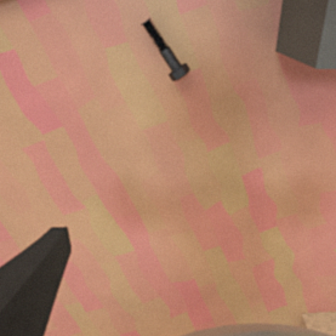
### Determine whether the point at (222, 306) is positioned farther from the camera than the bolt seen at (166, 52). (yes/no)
Yes

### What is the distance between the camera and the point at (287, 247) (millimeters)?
210 mm, roughly.

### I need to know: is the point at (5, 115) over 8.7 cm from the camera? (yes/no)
Yes

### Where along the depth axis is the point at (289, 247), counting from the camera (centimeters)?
21.0 cm, roughly.

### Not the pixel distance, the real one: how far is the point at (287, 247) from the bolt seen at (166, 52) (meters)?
Estimated: 0.144 m.

